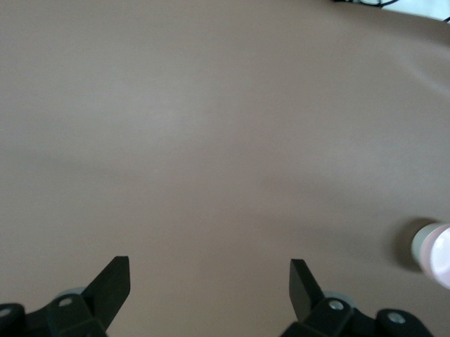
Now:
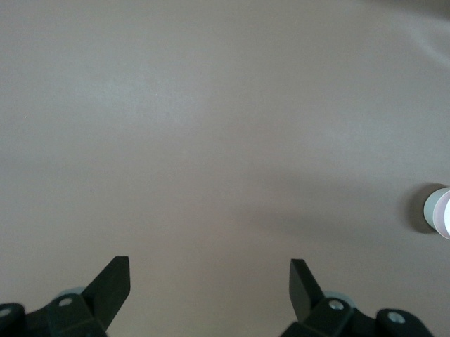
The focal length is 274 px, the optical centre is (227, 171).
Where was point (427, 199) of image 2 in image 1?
[416, 234]
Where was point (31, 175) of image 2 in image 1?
[2, 186]
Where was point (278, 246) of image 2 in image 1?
[250, 274]
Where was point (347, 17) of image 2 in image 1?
[331, 36]
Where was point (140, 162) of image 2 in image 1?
[110, 178]
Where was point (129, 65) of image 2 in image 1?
[103, 80]
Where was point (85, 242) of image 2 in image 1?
[52, 257]
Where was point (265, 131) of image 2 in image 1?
[240, 152]
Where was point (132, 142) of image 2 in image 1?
[103, 157]
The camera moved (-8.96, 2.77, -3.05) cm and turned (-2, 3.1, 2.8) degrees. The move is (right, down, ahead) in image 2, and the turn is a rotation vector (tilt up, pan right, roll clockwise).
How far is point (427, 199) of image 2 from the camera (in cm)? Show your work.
Same point in image 1: (416, 234)
Lens distortion: small
With the camera's turn undone = (416, 234) rotated by (2, -3.1, -2.8) degrees = (396, 213)
Parallax in x = 396 − 427 = -31 px
Pixels from centre = 396 − 227 = 169 px
Depth = (focal length × move right − pixels from centre × move ahead) / parallax = (274 × (-8.96) − 169 × (-3.05)) / (-31) = (-2455.04 − (-515.45)) / (-31) = -1939.59 / (-31) = 62.6 cm
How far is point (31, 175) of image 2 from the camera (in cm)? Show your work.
Same point in image 1: (2, 186)
Lens distortion: small
With the camera's turn undone = (2, 186) rotated by (2, -3.1, -2.8) degrees = (-23, 189)
Parallax in x = -23 − 31 = -54 px
Pixels from centre = -23 − 227 = -250 px
Depth = (focal length × move right − pixels from centre × move ahead) / parallax = (274 × (-8.96) − (-250) × (-3.05)) / (-54) = (-2455.04 − 762.5) / (-54) = -3217.54 / (-54) = 59.6 cm
